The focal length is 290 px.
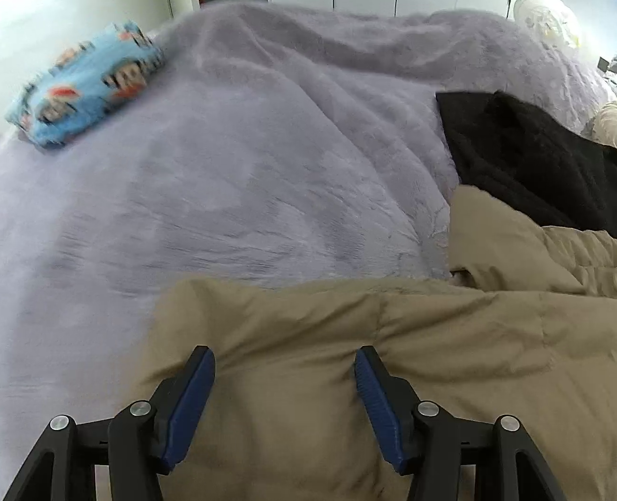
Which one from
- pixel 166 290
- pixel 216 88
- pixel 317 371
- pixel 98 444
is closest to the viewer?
pixel 98 444

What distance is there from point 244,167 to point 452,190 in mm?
196

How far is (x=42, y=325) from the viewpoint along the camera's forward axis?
14.9cm

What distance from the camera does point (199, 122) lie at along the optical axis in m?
0.309

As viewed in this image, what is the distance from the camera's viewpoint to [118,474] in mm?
40

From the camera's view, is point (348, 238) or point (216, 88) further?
point (216, 88)

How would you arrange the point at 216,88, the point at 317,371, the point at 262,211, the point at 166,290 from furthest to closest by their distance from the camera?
1. the point at 216,88
2. the point at 262,211
3. the point at 166,290
4. the point at 317,371

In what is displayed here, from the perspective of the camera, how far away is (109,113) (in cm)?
35.2

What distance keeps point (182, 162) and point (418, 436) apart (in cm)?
28.5

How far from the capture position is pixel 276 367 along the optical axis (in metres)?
0.132

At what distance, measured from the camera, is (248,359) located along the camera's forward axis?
0.131 m

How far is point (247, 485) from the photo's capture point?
9.7 cm

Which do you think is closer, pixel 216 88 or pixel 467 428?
pixel 467 428

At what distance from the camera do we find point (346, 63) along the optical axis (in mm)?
432

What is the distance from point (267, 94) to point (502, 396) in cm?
39.1

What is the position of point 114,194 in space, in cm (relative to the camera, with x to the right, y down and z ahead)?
(-18.4, -5.8, 23.3)

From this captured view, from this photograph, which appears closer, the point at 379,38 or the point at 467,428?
the point at 467,428

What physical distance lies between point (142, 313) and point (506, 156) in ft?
1.118

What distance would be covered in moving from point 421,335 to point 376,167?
0.175 m

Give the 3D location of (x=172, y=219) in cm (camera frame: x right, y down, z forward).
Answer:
(-10.7, -2.6, 21.5)

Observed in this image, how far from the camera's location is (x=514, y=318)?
0.396 feet

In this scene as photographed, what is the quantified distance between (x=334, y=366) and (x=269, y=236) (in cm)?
10.6

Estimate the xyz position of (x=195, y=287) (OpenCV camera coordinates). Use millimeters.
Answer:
(-59, 19, 144)
